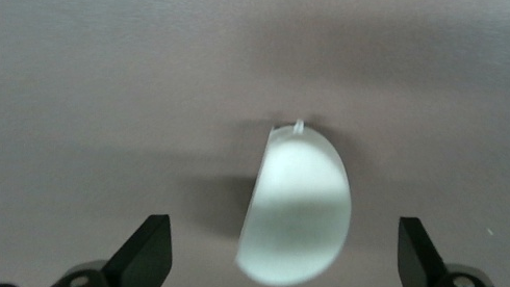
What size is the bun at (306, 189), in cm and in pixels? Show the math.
Real size ≈ 6.7 cm
Edges: (278, 286), (322, 135)
Size in pixels = √((322 - 278)² + (286 - 135)²) = 157 px
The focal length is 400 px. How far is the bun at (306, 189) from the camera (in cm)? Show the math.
Distance = focal length · real size / size in pixels = 400 · 6.7 / 157 = 17.1 cm
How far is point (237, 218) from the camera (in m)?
0.20
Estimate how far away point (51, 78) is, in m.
0.18
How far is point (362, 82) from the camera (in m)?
0.19
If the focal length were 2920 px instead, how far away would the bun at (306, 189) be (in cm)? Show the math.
Distance = focal length · real size / size in pixels = 2920 · 6.7 / 157 = 124.6 cm
